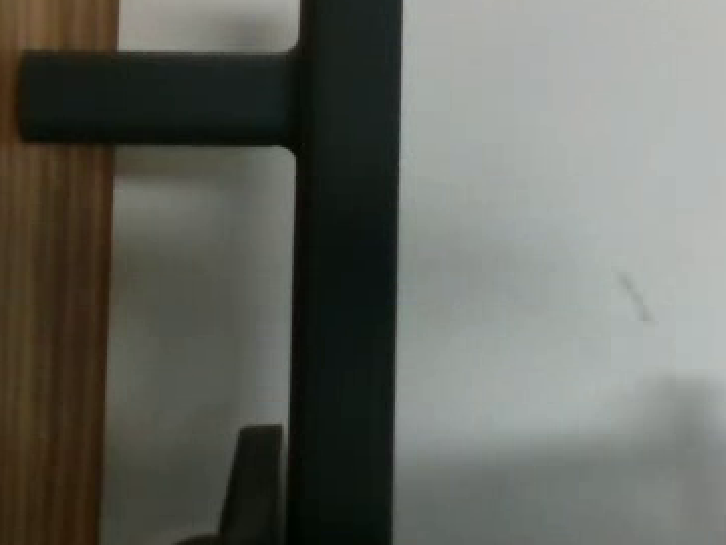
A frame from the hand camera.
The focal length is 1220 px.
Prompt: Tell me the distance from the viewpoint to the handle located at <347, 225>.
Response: Approx. 16.2 centimetres

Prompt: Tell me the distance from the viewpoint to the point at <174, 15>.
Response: Approx. 22.8 centimetres

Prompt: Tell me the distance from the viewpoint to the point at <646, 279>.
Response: Approx. 21.8 centimetres

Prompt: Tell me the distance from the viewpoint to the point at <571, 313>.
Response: Approx. 21.8 centimetres

